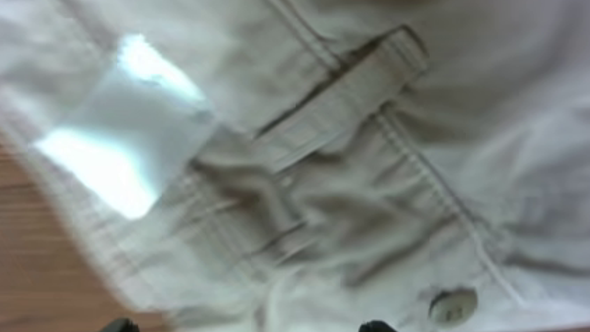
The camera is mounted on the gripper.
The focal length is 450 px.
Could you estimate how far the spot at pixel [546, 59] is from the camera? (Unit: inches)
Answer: Roughly 6.2 inches
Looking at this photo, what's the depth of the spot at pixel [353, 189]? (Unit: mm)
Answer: Roughly 189 millimeters
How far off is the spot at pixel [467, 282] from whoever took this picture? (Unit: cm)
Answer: Roughly 20.4 centimeters
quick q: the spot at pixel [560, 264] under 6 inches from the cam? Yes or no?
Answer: No
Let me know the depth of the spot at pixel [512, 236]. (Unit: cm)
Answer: Roughly 19.0 centimeters
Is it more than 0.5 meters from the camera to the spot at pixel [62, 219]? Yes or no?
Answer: No
